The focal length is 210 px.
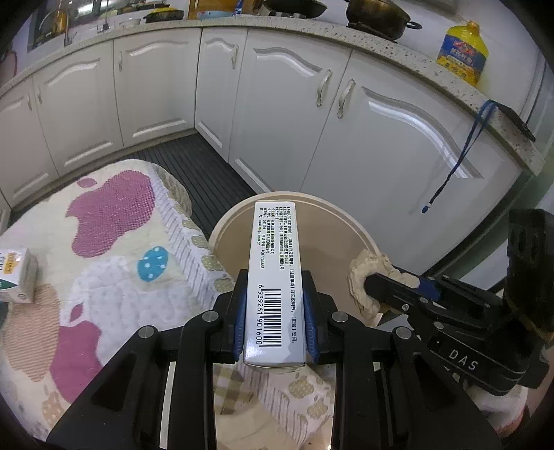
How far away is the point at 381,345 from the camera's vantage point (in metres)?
0.064

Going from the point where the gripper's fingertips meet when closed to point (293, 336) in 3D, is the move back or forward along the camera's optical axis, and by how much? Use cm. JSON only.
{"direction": "back", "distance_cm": 4.4}

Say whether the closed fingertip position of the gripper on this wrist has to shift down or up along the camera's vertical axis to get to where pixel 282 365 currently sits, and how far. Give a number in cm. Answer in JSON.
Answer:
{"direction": "down", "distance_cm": 2.6}

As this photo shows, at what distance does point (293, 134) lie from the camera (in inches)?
23.98

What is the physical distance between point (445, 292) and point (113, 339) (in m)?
0.279

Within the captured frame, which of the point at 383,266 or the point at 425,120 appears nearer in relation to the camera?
the point at 383,266

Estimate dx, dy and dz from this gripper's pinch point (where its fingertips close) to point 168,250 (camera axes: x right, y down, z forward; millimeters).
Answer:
(-97, -13, 48)

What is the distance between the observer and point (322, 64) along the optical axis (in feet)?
1.364

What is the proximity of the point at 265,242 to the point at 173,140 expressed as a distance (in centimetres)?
131.8

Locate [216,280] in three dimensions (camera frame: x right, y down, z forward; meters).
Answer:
(-0.050, 0.046, 0.175)

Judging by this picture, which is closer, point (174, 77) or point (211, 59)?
point (211, 59)

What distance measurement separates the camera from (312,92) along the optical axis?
0.485m

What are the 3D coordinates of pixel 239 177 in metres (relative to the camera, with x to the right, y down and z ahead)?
(-0.172, -0.242, 1.019)

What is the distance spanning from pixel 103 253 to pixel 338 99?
0.545 meters

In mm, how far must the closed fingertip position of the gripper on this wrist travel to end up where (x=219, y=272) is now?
72

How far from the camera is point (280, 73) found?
20.85 inches

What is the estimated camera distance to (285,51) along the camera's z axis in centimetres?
47.3

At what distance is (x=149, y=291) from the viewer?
151 millimetres

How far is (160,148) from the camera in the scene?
1.081 m

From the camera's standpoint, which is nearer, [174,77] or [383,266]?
[383,266]

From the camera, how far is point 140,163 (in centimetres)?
25.0

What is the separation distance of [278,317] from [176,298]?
10.4cm

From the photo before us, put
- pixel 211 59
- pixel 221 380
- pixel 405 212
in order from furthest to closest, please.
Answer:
pixel 211 59
pixel 405 212
pixel 221 380

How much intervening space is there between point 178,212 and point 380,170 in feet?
1.421

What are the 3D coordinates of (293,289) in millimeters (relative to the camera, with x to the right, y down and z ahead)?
(9, 31, 102)

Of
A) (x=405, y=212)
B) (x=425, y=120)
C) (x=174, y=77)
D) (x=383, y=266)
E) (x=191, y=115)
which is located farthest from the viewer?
(x=191, y=115)

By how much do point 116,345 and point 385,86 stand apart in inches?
22.73
